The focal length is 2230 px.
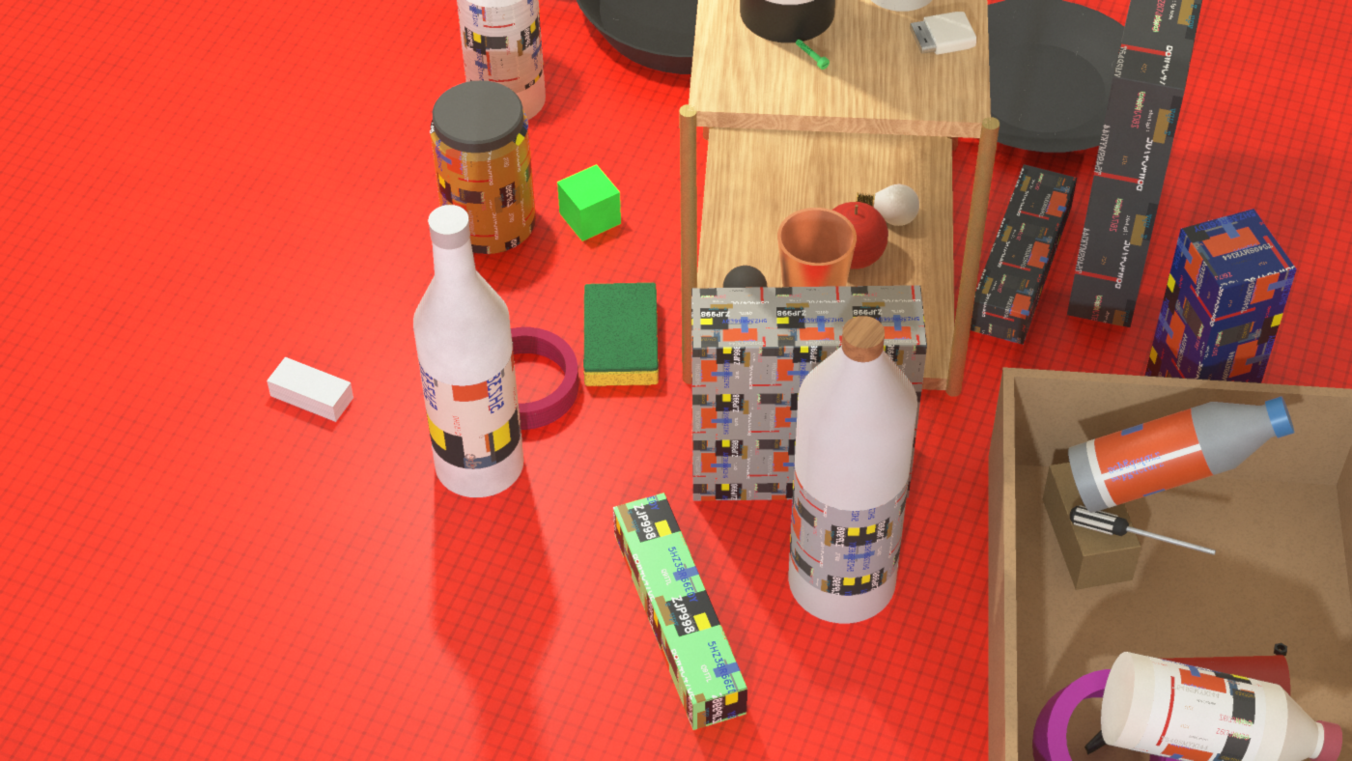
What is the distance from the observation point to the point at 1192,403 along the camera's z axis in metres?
1.812

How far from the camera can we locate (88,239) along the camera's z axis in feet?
6.805

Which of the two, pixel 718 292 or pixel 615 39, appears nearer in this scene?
pixel 718 292

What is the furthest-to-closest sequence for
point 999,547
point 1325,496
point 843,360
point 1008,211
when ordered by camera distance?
point 1008,211 → point 1325,496 → point 999,547 → point 843,360

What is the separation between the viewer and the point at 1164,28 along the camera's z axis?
181.4 centimetres

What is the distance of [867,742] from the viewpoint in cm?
173.1

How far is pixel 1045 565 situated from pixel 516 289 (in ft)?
1.784

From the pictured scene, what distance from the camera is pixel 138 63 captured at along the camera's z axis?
222.4 cm

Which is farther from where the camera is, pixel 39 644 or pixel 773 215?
pixel 773 215

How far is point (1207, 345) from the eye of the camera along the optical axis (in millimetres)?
1813

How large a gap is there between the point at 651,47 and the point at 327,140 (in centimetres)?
33.5

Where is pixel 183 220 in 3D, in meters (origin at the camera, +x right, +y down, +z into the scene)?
(-0.461, -0.149, 2.088)

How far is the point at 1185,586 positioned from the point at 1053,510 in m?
0.123

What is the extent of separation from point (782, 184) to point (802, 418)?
1.629 ft

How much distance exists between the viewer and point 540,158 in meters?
2.135

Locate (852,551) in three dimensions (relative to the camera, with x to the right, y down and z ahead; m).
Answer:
(0.136, 0.132, 1.722)

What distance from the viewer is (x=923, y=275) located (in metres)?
2.015
